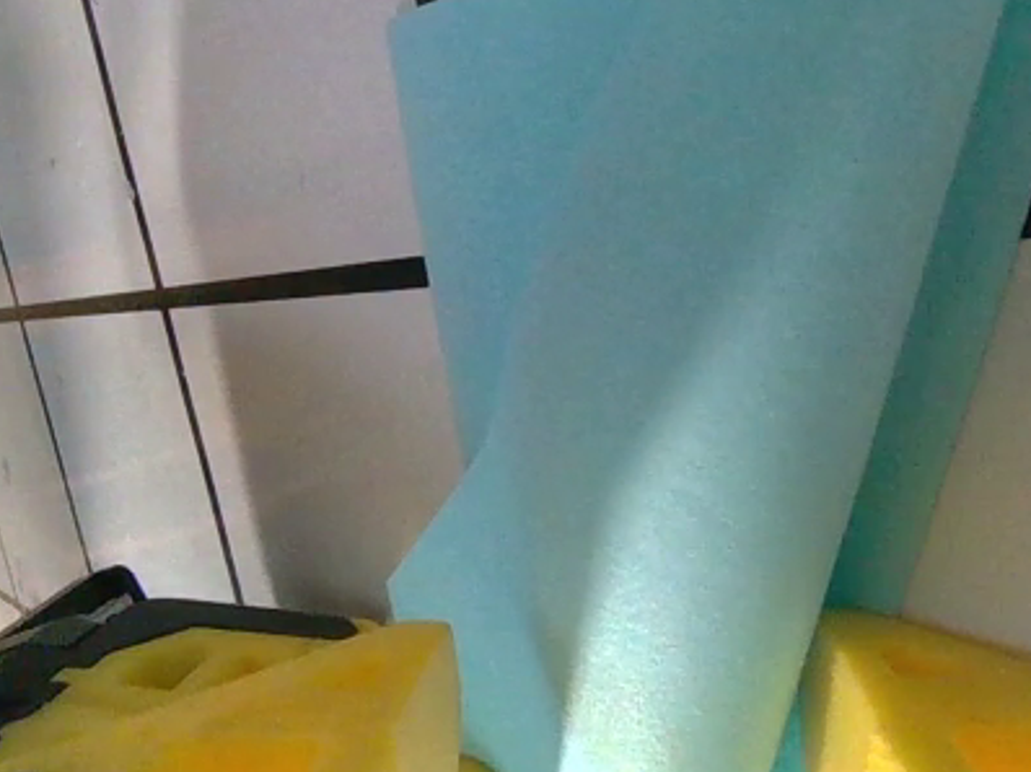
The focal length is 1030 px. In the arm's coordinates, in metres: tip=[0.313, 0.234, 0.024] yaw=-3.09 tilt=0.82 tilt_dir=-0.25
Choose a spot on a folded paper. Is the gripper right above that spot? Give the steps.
Folded paper: at (760, 283)
Spot straight below the gripper: (681, 637)
Error right in the picture ≈ 0.007 m
Error up in the picture ≈ 0.036 m
Picture right, in the arm's axes = (cos(yaw), sin(yaw)) = (cos(-3.09), sin(-3.09)) = (-0.999, -0.052)
Picture up, in the arm's axes = (-sin(yaw), cos(yaw)) = (0.052, -0.999)
Move = error right · picture right + error up · picture up = 0.007 · (-0.999, -0.052) + 0.036 · (0.052, -0.999) = (-0.005, -0.036) m
New position = tip + move = (0.313, 0.234) + (-0.005, -0.036) = (0.308, 0.198) m
Distance to move = √((-0.005)² + (-0.036)²) = 0.036 m
Lined up (within 0.02 m)? 0.036 ≥ 0.02, so no
